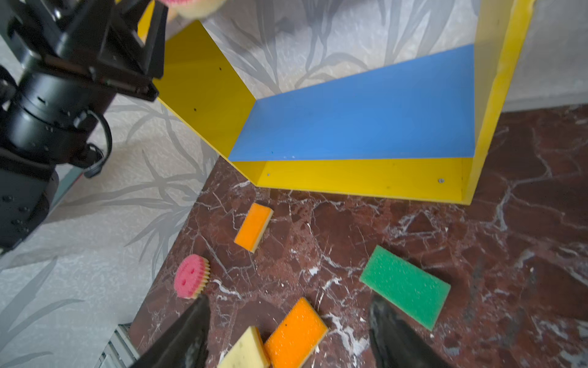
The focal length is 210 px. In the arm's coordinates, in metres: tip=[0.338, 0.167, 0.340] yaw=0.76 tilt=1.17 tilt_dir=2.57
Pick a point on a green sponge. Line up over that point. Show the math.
Green sponge: pixel (413, 289)
Where the gripper would land: (393, 338)
Gap right in the image ≈ 0.049 m
Gap up in the image ≈ 0.059 m
Image right, in the arm's axes = (cos(yaw), sin(yaw)) = (cos(0.76), sin(0.76)) = (0.725, 0.689)
Image up, in the arm's axes = (-sin(yaw), cos(yaw)) = (-0.689, 0.725)
Move = gap right × image right + gap up × image up = 0.049 × (0.725, 0.689) + 0.059 × (-0.689, 0.725) = (-0.005, 0.077) m
Goal = tip + move = (0.338, 0.167) + (-0.005, 0.077) = (0.333, 0.244) m
Length of the move = √((-0.005)² + 0.077²) = 0.077 m
Lined up before moving (within 0.02 m)? 0.077 ≥ 0.02, so no
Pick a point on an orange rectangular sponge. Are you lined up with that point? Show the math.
Orange rectangular sponge: pixel (292, 341)
Where the gripper would land: (393, 338)
Gap right in the image ≈ -0.168 m
Gap up in the image ≈ -0.003 m
Image right, in the arm's axes = (cos(yaw), sin(yaw)) = (cos(0.76), sin(0.76)) = (0.725, 0.689)
Image up, in the arm's axes = (-sin(yaw), cos(yaw)) = (-0.689, 0.725)
Move = gap right × image right + gap up × image up = -0.168 × (0.725, 0.689) + (-0.003) × (-0.689, 0.725) = (-0.120, -0.118) m
Goal = tip + move = (0.338, 0.167) + (-0.120, -0.118) = (0.218, 0.049) m
Length of the move = √((-0.120)² + (-0.118)²) = 0.168 m
Lined up (within 0.02 m)? 0.168 ≥ 0.02, so no
